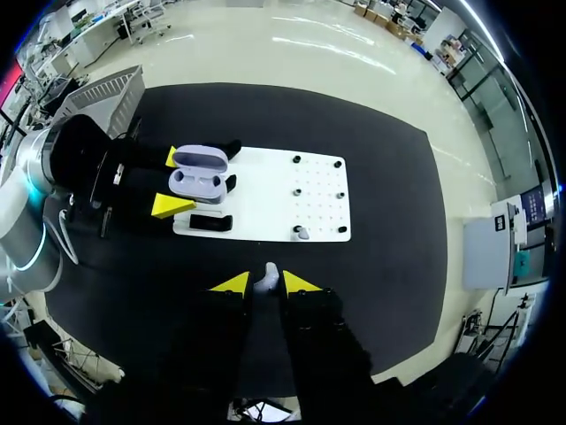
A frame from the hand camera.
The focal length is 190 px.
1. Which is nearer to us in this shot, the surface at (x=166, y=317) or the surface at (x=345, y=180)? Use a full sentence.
Comparing how far the surface at (x=166, y=317) and the surface at (x=345, y=180) are from the camera, the nearer is the surface at (x=166, y=317).
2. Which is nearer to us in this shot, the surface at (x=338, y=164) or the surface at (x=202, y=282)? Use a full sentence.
Comparing how far the surface at (x=338, y=164) and the surface at (x=202, y=282) are from the camera, the nearer is the surface at (x=202, y=282).
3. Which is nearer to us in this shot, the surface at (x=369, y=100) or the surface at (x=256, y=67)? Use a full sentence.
Comparing how far the surface at (x=369, y=100) and the surface at (x=256, y=67) are from the camera, the nearer is the surface at (x=256, y=67).
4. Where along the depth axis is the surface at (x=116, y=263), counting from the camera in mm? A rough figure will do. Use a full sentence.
The range from the camera to the surface at (x=116, y=263) is 237 millimetres.
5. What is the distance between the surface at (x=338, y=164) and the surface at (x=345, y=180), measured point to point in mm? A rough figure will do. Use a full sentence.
The real-world distance between the surface at (x=338, y=164) and the surface at (x=345, y=180) is approximately 33 millimetres.
